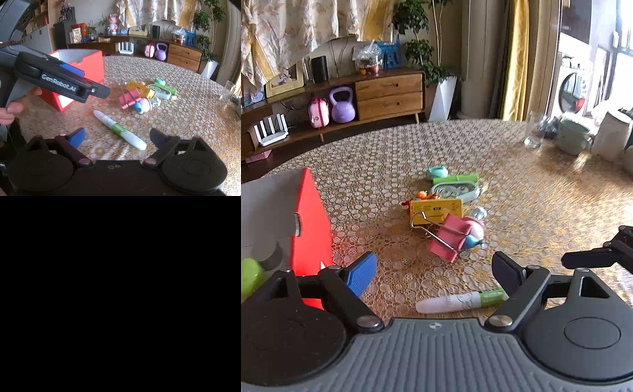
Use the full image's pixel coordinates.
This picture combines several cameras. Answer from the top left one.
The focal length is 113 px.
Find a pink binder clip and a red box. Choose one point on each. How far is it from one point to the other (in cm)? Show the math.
Pink binder clip: pixel (130, 98), depth ≈ 26.0 cm
Red box: pixel (90, 66), depth ≈ 31.9 cm
Difference across the image ≈ 14.9 cm
Depth difference = 31.9 - 26.0 = 5.9 cm
Straight-line distance = sqrt(difference across the image^2 + depth difference^2) = sqrt(14.9^2 + 5.9^2) = 16.0 cm
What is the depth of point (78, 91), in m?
0.107
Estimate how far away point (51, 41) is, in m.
2.170
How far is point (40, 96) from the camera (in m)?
0.322
